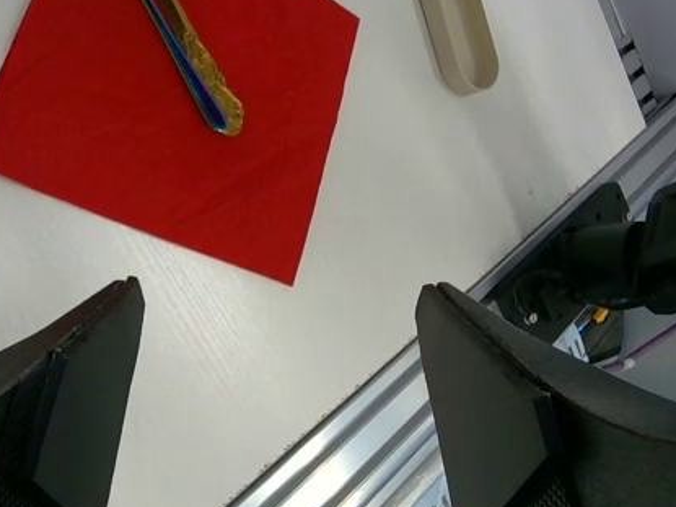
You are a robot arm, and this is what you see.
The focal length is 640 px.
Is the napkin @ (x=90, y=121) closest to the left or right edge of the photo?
left
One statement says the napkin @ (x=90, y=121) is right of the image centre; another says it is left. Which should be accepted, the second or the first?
the second
